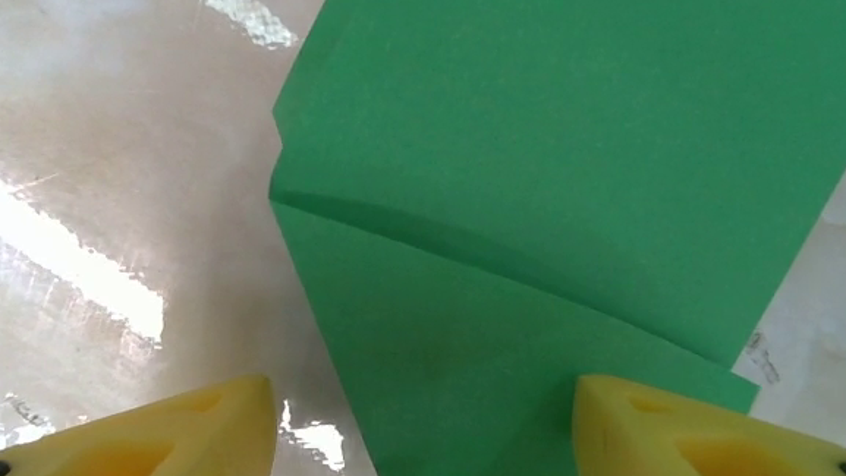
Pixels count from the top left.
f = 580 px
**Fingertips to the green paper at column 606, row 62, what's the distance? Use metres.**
roughly 0.064 meters

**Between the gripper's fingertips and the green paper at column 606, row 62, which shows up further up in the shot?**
the green paper at column 606, row 62

